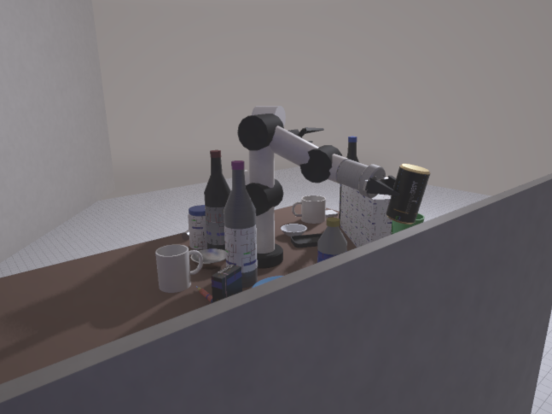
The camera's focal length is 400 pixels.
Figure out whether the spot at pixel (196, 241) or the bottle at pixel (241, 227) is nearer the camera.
the bottle at pixel (241, 227)

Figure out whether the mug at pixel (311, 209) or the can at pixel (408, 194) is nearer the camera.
the can

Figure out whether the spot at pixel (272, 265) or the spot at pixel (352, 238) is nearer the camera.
the spot at pixel (272, 265)

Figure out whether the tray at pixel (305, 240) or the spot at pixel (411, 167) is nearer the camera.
the spot at pixel (411, 167)

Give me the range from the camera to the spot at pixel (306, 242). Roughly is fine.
1.2 m

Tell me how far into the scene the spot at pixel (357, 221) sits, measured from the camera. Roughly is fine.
1.2 m

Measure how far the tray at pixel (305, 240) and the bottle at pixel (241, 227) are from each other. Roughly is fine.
0.4 m

